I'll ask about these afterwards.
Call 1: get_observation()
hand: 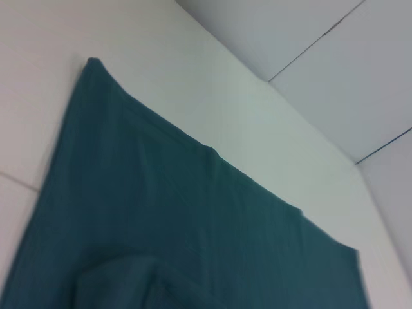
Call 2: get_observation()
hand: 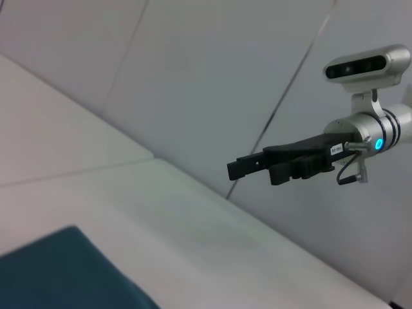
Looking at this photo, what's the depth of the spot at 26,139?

0.648 m

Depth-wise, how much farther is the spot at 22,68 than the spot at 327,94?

0.213 m

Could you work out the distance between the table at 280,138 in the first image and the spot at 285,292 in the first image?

0.342 m

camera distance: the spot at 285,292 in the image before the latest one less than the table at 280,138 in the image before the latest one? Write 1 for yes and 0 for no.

1

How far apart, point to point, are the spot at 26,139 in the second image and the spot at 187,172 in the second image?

0.367 m

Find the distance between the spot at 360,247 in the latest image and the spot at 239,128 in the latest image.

0.346 m

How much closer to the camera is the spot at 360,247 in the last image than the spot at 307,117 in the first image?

0.132 m

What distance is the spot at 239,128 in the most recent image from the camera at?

0.861 m

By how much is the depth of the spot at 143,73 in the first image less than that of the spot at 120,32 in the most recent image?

0.437 m

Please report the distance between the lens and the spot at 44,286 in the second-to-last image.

0.238 m

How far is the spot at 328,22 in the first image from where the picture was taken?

0.787 m

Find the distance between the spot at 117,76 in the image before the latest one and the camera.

0.442 m

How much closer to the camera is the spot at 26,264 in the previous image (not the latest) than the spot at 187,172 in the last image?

0.662 m

